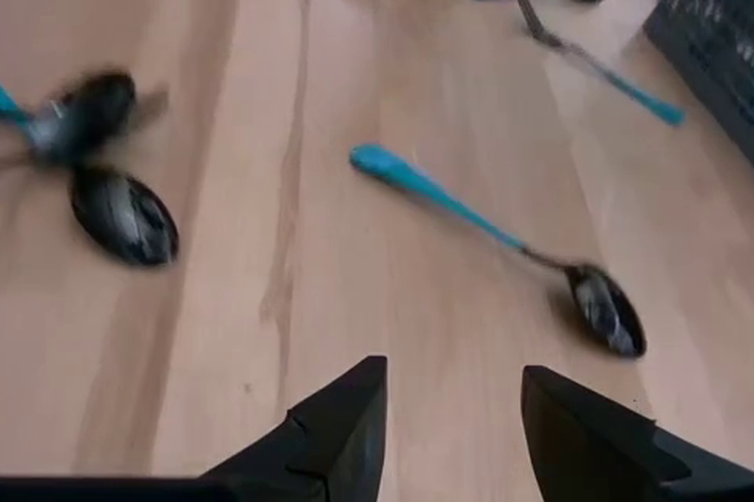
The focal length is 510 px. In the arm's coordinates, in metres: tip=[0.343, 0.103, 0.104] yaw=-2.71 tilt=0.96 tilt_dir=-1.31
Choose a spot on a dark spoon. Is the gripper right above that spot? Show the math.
Dark spoon: at (123, 217)
Going straight down, the gripper lands at: (370, 484)
Error right in the image ≈ -0.116 m
Error up in the image ≈ 0.099 m
Image right, in the arm's axes = (cos(yaw), sin(yaw)) = (cos(-2.71), sin(-2.71)) = (-0.908, -0.418)
Image up, in the arm's axes = (-sin(yaw), cos(yaw)) = (0.418, -0.908)
Move = error right × image right + error up × image up = -0.116 × (-0.908, -0.418) + 0.099 × (0.418, -0.908) = (0.147, -0.041) m
Goal = tip + move = (0.343, 0.103) + (0.147, -0.041) = (0.490, 0.062) m
Distance to move = √(0.147² + (-0.041)²) = 0.153 m
Lined up (within 0.02 m)? 0.153 ≥ 0.02, so no
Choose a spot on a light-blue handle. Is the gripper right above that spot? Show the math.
Light-blue handle: at (373, 159)
Going straight down, the gripper lands at: (370, 484)
Error right in the image ≈ -0.007 m
Error up in the image ≈ 0.171 m
Image right, in the arm's axes = (cos(yaw), sin(yaw)) = (cos(-2.71), sin(-2.71)) = (-0.908, -0.418)
Image up, in the arm's axes = (-sin(yaw), cos(yaw)) = (0.418, -0.908)
Move = error right × image right + error up × image up = -0.007 × (-0.908, -0.418) + 0.171 × (0.418, -0.908) = (0.078, -0.152) m
Goal = tip + move = (0.343, 0.103) + (0.078, -0.152) = (0.421, -0.049) m
Distance to move = √(0.078² + (-0.152)²) = 0.171 m
Lined up (within 0.02 m)? 0.171 ≥ 0.02, so no
